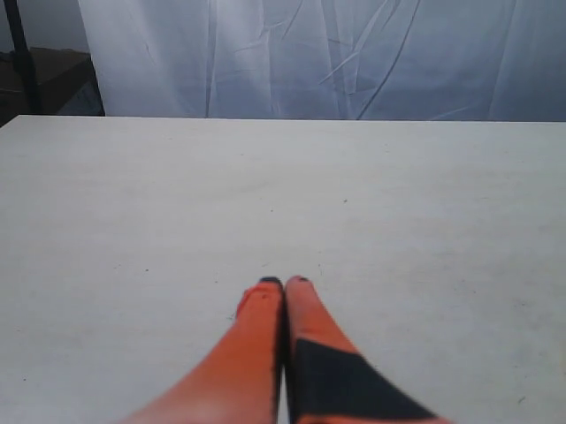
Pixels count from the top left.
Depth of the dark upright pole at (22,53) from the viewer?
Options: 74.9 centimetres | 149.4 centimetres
74.9 centimetres
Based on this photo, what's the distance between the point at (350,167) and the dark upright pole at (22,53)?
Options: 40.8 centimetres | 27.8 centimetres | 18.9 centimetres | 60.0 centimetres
60.0 centimetres
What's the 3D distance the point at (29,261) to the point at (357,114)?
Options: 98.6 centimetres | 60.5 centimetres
60.5 centimetres
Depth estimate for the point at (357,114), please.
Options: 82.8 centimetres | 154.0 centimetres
82.8 centimetres
